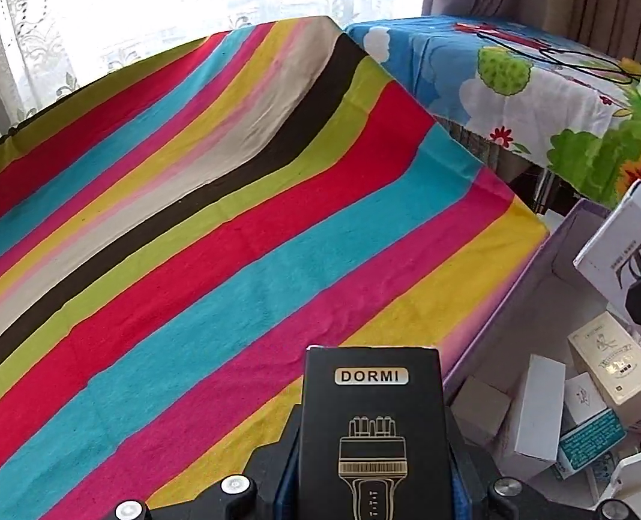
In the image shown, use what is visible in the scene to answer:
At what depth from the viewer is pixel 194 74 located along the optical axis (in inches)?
20.44

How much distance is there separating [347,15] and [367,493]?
869 millimetres

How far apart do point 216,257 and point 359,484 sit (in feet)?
0.901

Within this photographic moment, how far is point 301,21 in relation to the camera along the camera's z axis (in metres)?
0.409

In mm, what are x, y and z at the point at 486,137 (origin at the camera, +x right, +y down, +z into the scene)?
(232, -186, 482)

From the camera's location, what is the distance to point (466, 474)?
0.073 metres

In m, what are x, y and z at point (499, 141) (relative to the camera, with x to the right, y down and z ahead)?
(0.246, -0.178, 0.468)

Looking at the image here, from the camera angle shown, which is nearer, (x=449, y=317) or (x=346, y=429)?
(x=346, y=429)

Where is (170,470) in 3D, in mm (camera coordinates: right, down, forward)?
(-101, 128, 196)

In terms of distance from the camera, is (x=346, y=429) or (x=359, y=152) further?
(x=359, y=152)

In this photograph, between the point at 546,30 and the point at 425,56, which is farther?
the point at 546,30

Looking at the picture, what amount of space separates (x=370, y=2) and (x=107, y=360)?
85.2 centimetres

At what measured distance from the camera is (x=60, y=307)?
31.2 cm

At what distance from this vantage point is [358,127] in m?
0.389

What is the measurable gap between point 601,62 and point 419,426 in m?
0.878

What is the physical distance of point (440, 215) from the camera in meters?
0.327

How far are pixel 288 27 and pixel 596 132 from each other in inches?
16.22

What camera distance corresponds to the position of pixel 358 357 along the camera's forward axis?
104 millimetres

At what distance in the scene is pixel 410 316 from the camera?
25.4cm

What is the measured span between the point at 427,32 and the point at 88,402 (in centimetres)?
66.8

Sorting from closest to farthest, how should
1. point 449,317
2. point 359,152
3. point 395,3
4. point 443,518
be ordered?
point 443,518 < point 449,317 < point 359,152 < point 395,3

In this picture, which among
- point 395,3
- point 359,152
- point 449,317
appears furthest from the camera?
point 395,3

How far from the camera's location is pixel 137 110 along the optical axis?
1.671 feet
